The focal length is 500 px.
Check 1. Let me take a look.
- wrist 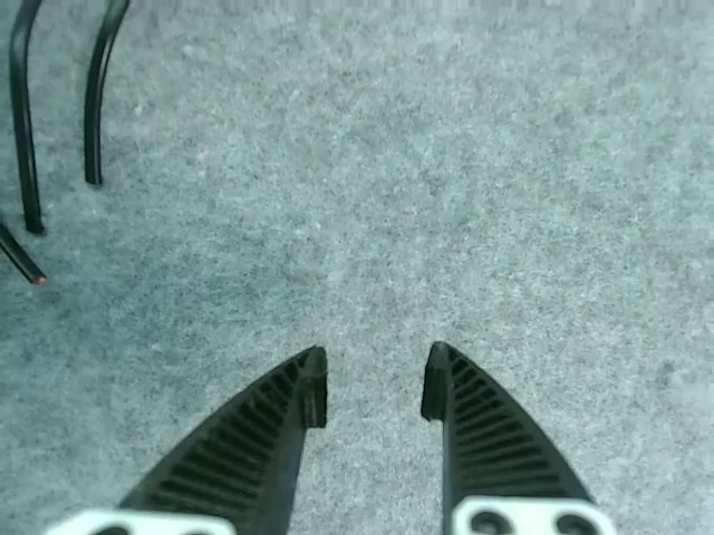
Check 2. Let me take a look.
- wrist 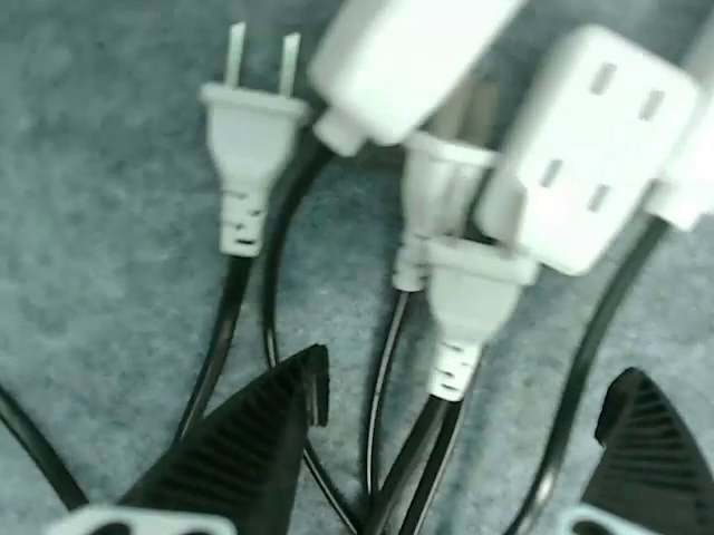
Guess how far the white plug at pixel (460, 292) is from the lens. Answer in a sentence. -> The camera is 0.11 metres from the white plug at pixel (460, 292).
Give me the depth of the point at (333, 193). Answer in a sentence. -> I'd estimate 0.13 metres.
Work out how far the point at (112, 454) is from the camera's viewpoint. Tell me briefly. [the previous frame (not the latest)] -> About 0.18 metres from the camera.
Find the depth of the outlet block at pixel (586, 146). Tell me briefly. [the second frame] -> 0.11 metres or so.
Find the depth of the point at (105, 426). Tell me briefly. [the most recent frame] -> Close to 0.14 metres.
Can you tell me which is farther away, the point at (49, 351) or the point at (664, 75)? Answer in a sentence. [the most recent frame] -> The more distant is the point at (49, 351).
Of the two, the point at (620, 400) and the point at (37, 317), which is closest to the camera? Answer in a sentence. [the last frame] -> The closer one is the point at (620, 400).
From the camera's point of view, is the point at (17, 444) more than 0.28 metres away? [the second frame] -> no
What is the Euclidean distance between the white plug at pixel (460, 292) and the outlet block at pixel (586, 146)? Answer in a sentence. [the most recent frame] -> That's roughly 0.04 metres.
